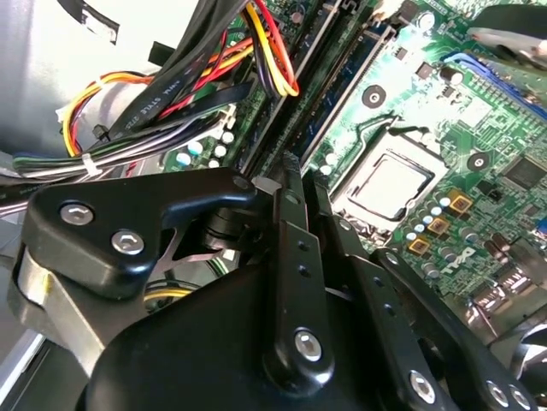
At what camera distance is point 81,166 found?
116 mm

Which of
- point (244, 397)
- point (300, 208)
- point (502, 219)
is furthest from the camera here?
point (502, 219)

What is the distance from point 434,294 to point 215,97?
10.1cm

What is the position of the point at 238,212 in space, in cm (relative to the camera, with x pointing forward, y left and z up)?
(10.9, 1.1, -0.3)

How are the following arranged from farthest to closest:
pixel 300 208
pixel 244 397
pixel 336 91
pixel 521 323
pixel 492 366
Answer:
1. pixel 521 323
2. pixel 336 91
3. pixel 300 208
4. pixel 492 366
5. pixel 244 397

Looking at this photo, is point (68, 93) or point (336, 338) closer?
point (336, 338)

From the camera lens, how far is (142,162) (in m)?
0.19

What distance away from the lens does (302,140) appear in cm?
17.8

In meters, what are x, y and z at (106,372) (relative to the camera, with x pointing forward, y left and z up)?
(0.053, 0.026, -0.026)

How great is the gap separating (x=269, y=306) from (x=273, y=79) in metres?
0.07

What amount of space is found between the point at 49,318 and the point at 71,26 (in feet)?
0.52

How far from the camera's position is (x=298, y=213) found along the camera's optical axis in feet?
0.38

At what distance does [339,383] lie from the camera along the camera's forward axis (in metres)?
0.07

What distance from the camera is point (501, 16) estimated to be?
0.12 meters

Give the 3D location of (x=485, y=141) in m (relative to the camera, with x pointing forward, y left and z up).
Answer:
(0.183, -0.117, 0.034)

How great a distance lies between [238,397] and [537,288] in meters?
0.23

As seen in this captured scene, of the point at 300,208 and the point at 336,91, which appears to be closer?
the point at 300,208

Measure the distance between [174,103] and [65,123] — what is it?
0.09m

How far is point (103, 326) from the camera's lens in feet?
0.21

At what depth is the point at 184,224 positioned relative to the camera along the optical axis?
0.10m

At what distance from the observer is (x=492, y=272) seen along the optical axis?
237mm

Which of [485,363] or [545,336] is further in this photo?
[545,336]

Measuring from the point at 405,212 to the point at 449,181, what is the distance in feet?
0.10
